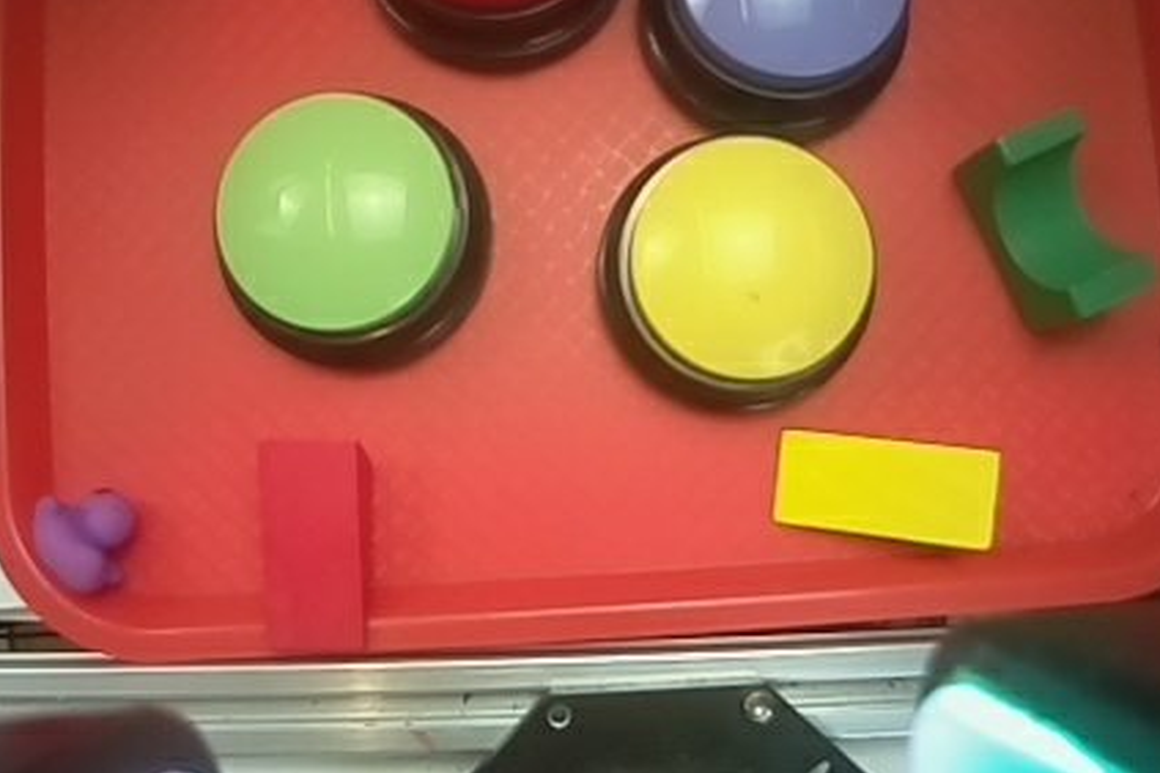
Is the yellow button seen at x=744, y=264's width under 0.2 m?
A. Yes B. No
A
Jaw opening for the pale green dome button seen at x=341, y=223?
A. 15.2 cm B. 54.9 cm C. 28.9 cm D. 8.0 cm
D
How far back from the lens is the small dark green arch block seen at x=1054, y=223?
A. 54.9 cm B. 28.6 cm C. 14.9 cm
B
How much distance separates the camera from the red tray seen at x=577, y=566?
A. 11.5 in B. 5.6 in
A
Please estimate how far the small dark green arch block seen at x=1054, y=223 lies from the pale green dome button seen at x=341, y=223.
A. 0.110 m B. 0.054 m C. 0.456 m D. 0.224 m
D
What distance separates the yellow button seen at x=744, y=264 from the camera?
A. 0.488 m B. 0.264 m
B
